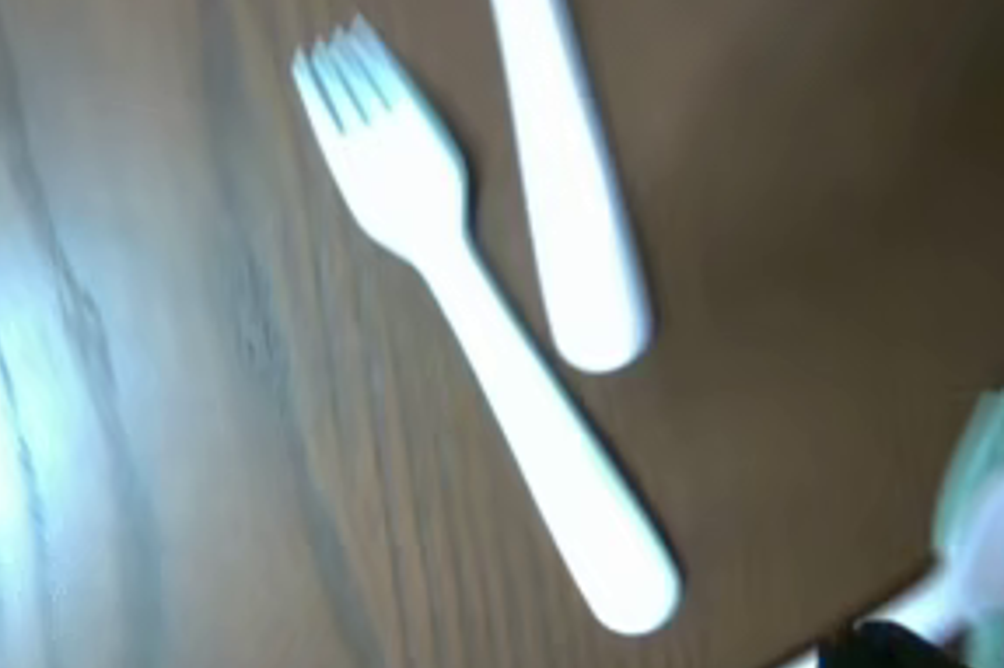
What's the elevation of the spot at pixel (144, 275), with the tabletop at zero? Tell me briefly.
Its height is 0.0 cm.
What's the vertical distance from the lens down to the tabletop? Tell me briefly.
The camera is at 27.4 cm.
